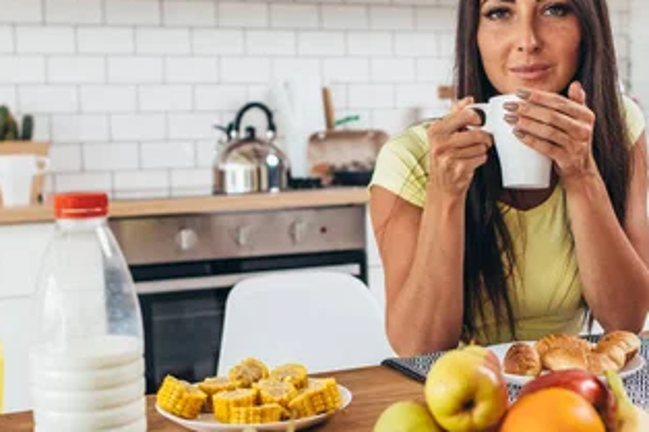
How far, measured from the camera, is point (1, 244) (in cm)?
275

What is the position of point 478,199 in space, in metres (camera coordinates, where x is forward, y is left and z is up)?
(1.89, -0.29, 0.03)

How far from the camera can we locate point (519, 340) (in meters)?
1.88

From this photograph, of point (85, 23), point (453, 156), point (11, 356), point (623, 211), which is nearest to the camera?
point (453, 156)

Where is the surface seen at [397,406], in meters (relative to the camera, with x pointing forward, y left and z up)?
(0.97, -0.07, -0.18)

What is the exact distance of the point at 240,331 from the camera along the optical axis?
6.07 ft

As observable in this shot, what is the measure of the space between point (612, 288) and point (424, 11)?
230 cm

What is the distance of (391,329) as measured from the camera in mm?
1845

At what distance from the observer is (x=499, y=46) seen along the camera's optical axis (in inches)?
75.5

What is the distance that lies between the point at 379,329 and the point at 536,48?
60 centimetres

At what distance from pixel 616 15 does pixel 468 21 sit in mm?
2468

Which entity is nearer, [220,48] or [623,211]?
[623,211]

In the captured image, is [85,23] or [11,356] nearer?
[11,356]

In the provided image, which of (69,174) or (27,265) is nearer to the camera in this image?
(27,265)

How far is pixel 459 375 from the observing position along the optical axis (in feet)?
3.03

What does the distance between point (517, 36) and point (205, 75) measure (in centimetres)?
189

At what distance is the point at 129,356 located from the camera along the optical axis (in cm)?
102

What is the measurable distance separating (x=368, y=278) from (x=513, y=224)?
1.26 metres

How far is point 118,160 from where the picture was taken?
3508 millimetres

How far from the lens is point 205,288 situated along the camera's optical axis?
2.95 m

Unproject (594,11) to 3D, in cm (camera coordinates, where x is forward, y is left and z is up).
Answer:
(189, -50, 38)

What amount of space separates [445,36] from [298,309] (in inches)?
90.0

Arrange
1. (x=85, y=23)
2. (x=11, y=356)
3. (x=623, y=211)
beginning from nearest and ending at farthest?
(x=623, y=211), (x=11, y=356), (x=85, y=23)
